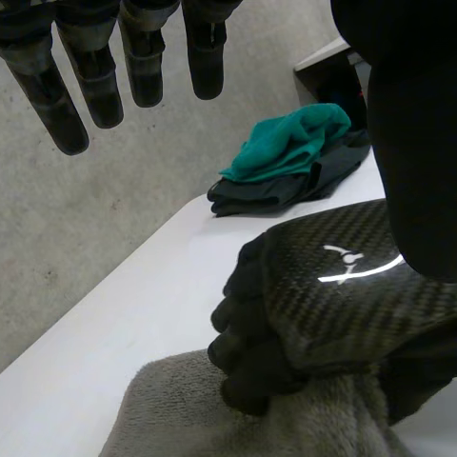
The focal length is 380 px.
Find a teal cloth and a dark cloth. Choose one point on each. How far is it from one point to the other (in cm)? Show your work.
Teal cloth: at (285, 145), depth: about 62.3 cm
Dark cloth: at (271, 195), depth: about 59.1 cm
Offset across the image: about 9.1 cm
Depth offset = 62.3 - 59.1 = 3.2 cm
Straight-line distance = sqrt(offset across the image^2 + depth offset^2) = sqrt(9.1^2 + 3.2^2) = 9.6 cm
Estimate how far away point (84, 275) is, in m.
0.72
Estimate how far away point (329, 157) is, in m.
0.59
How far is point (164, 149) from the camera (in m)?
0.94
